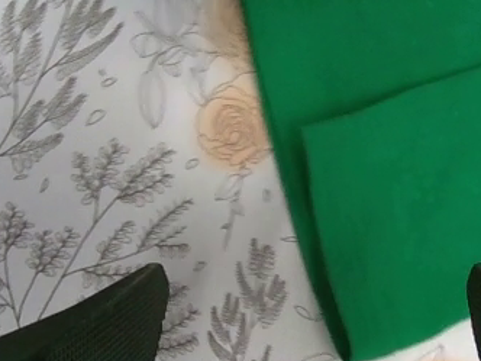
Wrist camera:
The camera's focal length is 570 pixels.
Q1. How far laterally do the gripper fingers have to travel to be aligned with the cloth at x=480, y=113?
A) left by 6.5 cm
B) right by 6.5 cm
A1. B

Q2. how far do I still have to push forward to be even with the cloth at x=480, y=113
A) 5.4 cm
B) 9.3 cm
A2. B

